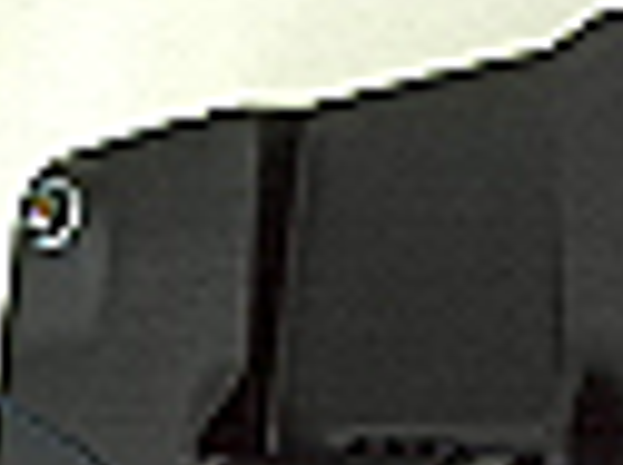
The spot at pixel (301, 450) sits 53.3 cm from the camera.
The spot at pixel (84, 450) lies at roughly 57.5 cm from the camera.
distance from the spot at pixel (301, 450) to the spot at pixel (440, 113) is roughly 22.8 cm
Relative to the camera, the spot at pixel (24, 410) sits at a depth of 59.3 cm.
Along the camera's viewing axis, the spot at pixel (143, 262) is 60.6 cm out.
